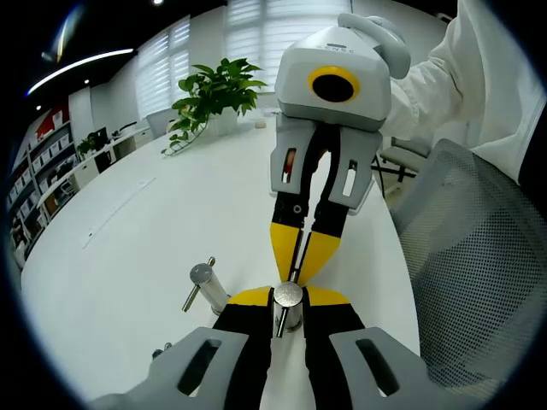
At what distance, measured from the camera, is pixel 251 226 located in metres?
0.256

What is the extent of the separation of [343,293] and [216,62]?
9.516 feet

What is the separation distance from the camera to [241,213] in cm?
28.2

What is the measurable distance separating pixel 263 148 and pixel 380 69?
50.7 centimetres

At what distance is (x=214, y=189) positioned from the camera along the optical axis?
0.345m

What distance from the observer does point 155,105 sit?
91.94 inches

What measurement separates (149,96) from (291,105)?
13.028ft

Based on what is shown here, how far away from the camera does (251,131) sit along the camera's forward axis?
75.8 centimetres

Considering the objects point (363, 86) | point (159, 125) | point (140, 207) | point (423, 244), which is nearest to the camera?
point (363, 86)

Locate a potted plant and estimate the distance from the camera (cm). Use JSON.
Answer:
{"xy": [214, 85], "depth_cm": 52.6}

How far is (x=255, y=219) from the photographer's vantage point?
0.271 meters

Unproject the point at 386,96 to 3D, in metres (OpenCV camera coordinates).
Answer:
(0.058, -0.064, 0.076)

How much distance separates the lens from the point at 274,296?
111mm

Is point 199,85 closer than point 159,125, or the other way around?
point 199,85

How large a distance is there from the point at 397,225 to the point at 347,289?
0.165 meters

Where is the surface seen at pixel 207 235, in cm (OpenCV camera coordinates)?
(-11.2, 3.9, 24.2)

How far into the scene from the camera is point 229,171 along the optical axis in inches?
16.14

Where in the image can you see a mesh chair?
(479, 257)

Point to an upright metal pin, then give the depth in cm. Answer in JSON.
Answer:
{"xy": [288, 295], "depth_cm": 11.2}

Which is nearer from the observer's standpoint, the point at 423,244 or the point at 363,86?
the point at 363,86
